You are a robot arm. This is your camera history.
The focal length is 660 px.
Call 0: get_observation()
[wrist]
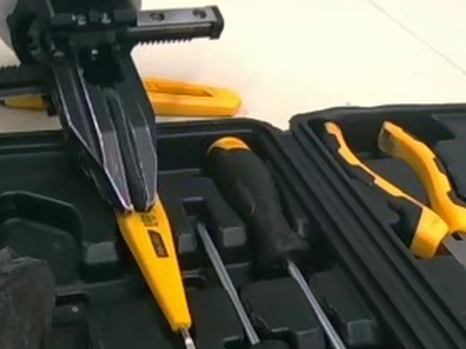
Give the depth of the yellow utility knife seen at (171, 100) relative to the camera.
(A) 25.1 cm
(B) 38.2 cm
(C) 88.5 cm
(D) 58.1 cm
B
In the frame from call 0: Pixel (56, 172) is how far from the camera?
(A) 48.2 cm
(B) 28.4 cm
B
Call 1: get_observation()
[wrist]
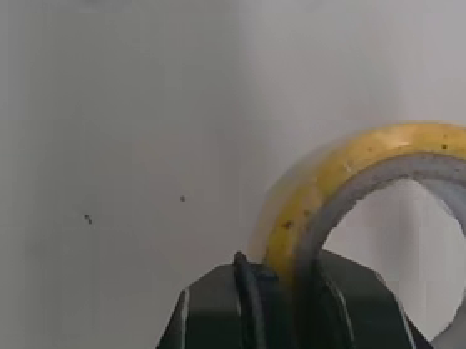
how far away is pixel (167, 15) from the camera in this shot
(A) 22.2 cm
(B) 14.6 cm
B
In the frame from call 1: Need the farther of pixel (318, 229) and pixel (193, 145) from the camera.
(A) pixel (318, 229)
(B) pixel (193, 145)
B
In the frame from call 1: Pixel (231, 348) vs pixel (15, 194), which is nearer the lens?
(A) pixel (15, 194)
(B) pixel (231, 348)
B
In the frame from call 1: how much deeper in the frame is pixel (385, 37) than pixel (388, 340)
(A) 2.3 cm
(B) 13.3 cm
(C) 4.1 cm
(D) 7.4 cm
D
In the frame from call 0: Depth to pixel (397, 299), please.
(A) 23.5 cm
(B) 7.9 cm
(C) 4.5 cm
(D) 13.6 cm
A
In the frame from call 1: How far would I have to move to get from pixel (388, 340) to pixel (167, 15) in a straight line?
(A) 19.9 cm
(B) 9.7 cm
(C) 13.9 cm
B
